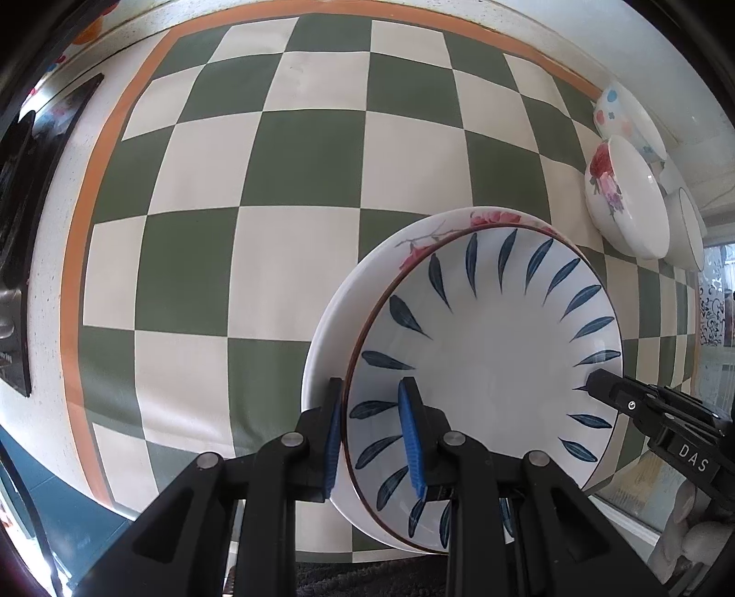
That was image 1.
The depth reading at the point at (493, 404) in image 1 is 5.8 inches.
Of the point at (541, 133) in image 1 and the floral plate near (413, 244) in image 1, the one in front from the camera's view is the floral plate near (413, 244) in image 1.
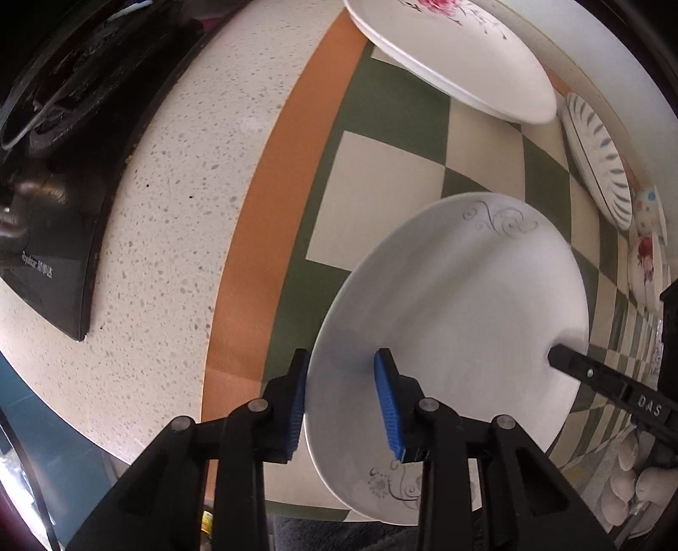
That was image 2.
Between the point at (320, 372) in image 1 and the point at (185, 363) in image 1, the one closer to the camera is the point at (320, 372) in image 1.
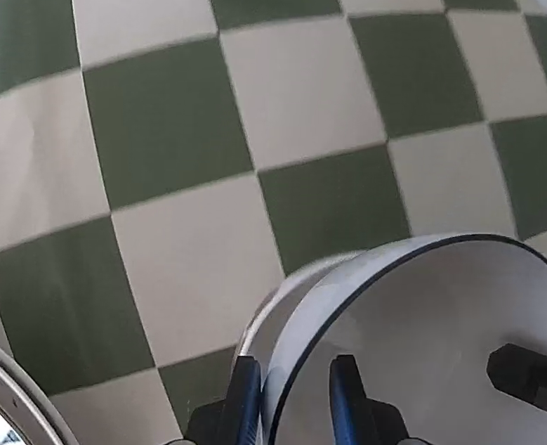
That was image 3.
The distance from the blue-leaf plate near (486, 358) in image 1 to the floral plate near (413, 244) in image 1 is 3.0 inches.
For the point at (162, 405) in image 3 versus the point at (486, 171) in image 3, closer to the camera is the point at (162, 405) in image 3.
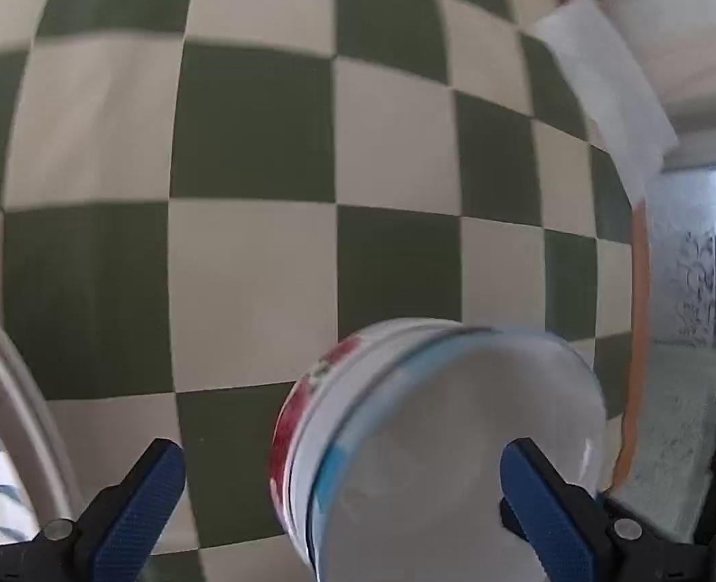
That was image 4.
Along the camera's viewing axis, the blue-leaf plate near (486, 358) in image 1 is 5.7 inches out.
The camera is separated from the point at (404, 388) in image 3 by 5.9 inches.
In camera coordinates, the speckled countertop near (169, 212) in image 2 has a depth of 4.7 inches.
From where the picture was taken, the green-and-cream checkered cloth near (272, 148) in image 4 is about 7.0 inches away.
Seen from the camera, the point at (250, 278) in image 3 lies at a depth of 8.4 inches.
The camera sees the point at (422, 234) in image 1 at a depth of 4.8 inches.
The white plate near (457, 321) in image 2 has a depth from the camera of 5.5 inches.
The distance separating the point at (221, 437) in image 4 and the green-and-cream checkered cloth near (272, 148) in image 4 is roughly 5.1 inches.
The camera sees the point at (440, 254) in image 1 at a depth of 4.9 inches.
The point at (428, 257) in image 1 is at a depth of 4.8 inches.
